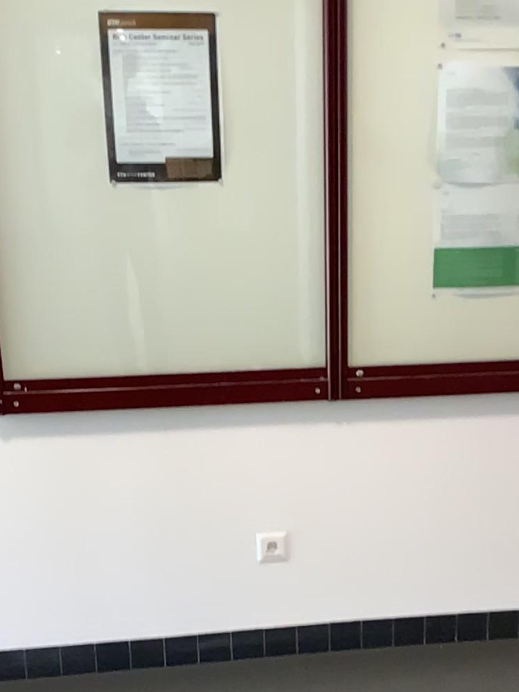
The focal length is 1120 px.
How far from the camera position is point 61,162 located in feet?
9.52

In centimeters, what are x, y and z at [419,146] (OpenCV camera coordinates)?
(42, -52, 297)

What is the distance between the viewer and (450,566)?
325 centimetres

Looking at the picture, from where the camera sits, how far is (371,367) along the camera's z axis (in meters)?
3.08

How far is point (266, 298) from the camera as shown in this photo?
9.92 feet

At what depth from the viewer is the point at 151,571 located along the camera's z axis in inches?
125

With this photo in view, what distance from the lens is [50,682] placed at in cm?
315

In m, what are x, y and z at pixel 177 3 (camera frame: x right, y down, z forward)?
(-0.20, -0.83, 2.85)

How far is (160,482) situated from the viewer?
3.12 meters

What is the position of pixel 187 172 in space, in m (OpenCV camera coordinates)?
(-0.18, -0.44, 2.93)

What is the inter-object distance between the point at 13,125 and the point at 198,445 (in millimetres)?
956

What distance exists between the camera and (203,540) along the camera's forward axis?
316 cm

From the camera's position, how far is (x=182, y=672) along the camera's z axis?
3.18 meters
